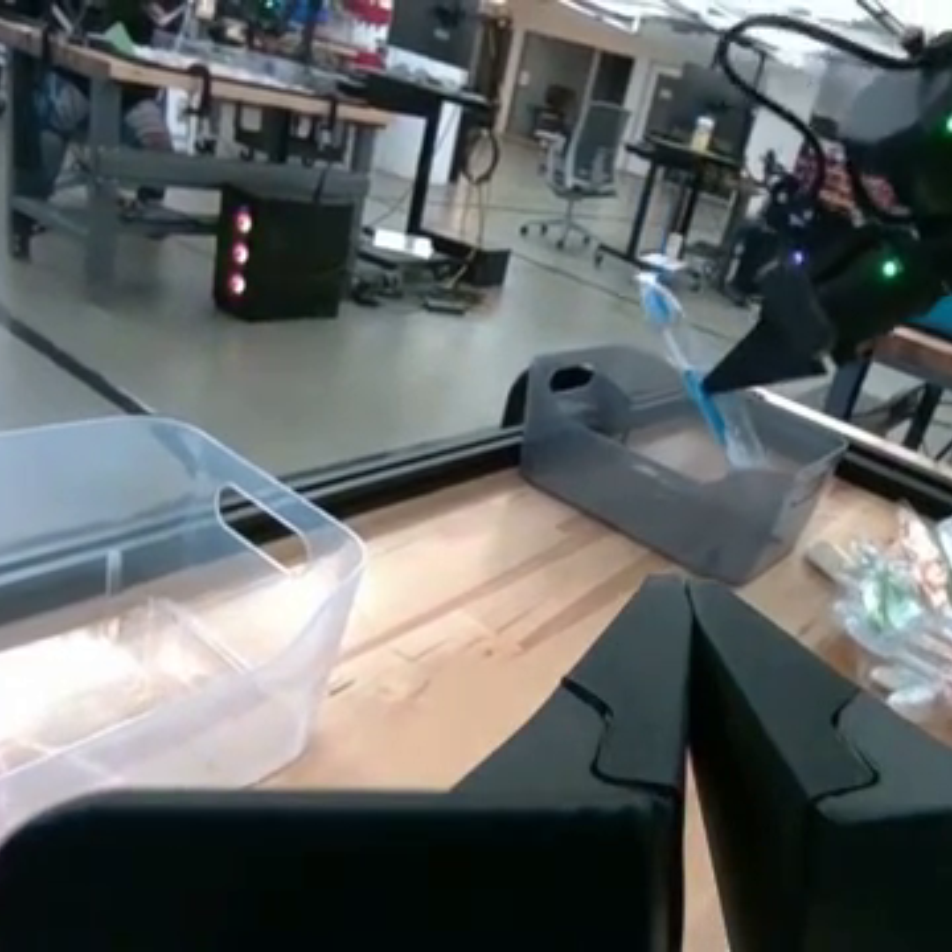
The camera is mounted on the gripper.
Along the approach axis only, how far from the fingertips to the grey bin at (625, 458)? Use cm. Leave out the unit.

41.2

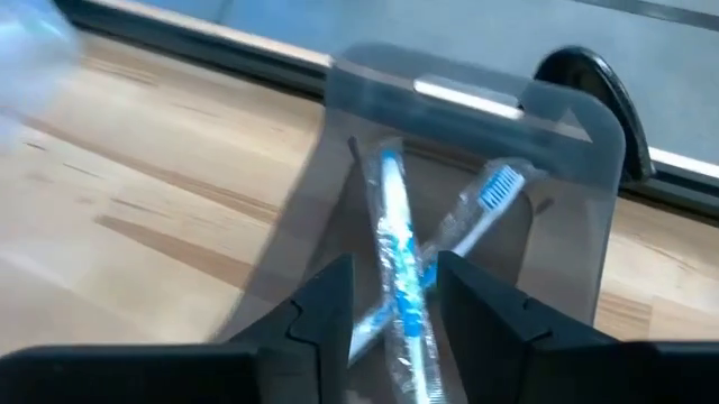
Along the approach axis only, how far from the fingertips to the toothbrush at (396, 223)? Use cm. Leave out the unit.

8.7

